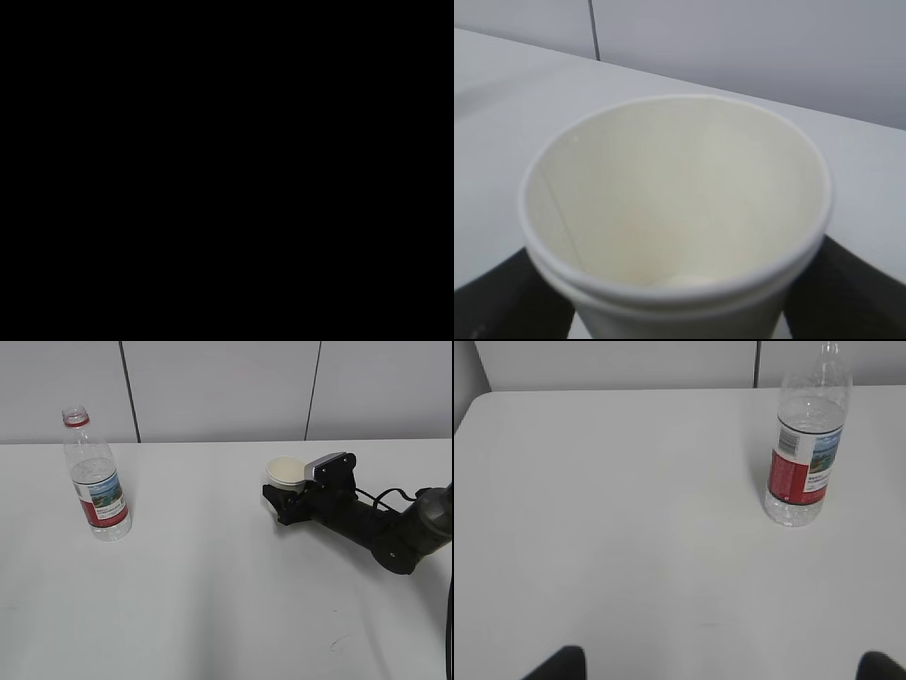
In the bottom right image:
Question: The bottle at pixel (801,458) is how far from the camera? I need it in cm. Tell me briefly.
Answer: I'd estimate 43.0 cm.

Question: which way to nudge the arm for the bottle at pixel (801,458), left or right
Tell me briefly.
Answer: Looks like right.

